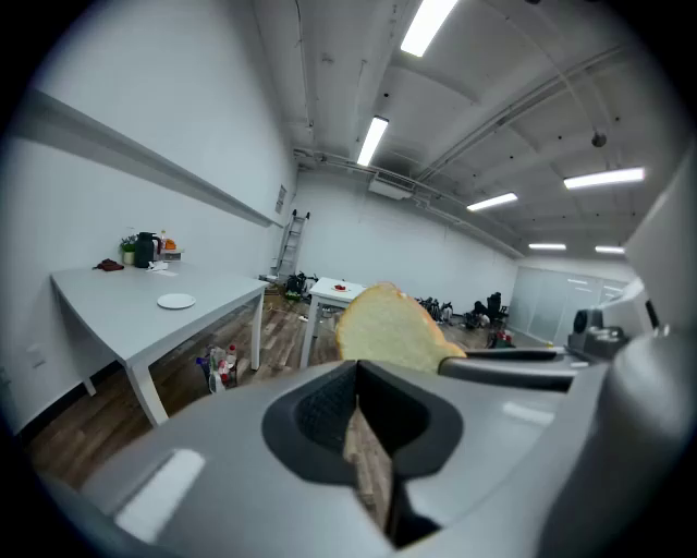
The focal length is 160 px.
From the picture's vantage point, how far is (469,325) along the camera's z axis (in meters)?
3.579

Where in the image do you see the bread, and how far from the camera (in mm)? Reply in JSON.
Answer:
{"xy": [387, 327], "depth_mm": 142}

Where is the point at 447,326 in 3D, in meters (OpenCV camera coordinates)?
(2.228, 1.086, 3.425)

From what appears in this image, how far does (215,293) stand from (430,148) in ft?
12.011

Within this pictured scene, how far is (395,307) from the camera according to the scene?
0.472 feet

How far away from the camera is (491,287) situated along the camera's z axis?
182.21 inches

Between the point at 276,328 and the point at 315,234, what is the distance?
2530mm

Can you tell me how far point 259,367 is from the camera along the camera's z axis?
3.781 feet

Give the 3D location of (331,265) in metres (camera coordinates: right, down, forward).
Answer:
(-0.457, -0.340, 3.883)

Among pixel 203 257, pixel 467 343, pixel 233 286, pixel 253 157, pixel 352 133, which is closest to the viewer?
pixel 233 286

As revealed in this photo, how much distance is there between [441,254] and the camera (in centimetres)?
420.4

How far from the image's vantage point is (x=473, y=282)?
4462mm

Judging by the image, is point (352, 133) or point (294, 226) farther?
point (294, 226)

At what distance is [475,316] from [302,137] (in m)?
5.710

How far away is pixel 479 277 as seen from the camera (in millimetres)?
4486

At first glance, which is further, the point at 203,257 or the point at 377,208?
the point at 377,208

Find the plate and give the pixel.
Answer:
(175, 301)

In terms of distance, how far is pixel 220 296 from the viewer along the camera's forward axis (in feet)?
2.044

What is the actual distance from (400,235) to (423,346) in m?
4.267
